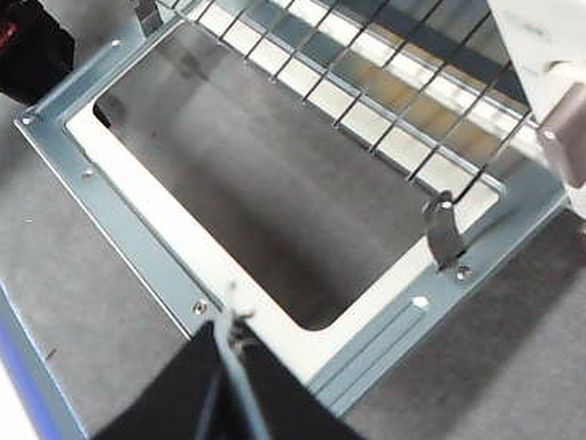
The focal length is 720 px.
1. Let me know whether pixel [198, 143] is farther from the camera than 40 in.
No.
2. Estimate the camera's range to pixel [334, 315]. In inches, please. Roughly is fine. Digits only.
15
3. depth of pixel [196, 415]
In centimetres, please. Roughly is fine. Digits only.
9
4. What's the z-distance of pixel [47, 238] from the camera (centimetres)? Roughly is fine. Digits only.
50
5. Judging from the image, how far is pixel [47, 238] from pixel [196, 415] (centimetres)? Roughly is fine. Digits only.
43
